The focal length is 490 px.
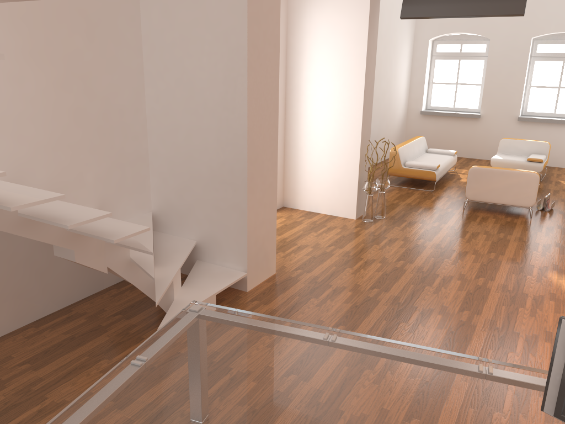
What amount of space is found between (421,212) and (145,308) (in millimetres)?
4346

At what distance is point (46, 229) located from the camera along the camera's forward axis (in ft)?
10.0

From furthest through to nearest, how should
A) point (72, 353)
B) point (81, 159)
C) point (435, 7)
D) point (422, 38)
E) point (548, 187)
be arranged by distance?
point (422, 38), point (548, 187), point (435, 7), point (81, 159), point (72, 353)

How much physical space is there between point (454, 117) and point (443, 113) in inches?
10.4

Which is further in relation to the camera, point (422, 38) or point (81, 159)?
point (422, 38)

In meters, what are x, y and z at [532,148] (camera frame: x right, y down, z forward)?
(4.85, -1.24, 9.51)

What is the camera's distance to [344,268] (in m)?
4.97

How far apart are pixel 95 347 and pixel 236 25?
2638 mm

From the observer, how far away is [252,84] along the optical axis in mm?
3954

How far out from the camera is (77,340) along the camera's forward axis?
359cm

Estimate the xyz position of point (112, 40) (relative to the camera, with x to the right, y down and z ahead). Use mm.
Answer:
(-1407, -1421, 4057)

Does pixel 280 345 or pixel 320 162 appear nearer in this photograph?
pixel 280 345

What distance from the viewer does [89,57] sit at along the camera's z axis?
12.7 feet

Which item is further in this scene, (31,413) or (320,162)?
(320,162)

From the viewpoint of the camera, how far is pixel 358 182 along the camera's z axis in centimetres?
646

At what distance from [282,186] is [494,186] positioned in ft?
9.69

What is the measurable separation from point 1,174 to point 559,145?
10876 mm

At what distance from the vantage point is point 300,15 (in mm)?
6280

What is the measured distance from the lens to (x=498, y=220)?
670 cm

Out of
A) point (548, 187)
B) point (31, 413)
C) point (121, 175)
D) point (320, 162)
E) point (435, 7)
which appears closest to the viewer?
point (31, 413)

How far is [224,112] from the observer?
13.4 ft

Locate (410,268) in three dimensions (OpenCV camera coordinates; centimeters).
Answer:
(131, 58, 501)

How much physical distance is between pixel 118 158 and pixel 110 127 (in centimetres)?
29
